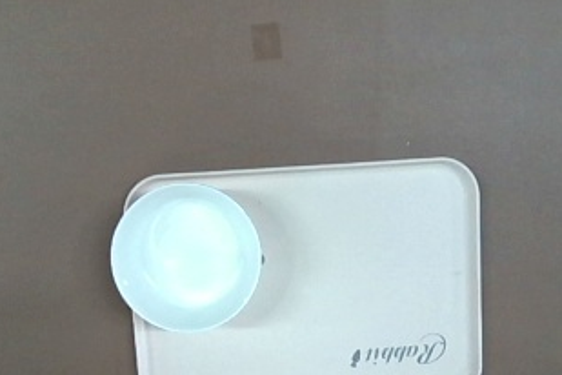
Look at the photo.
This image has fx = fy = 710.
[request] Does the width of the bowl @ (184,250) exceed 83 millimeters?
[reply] Yes.
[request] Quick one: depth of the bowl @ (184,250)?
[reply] 594 millimeters.
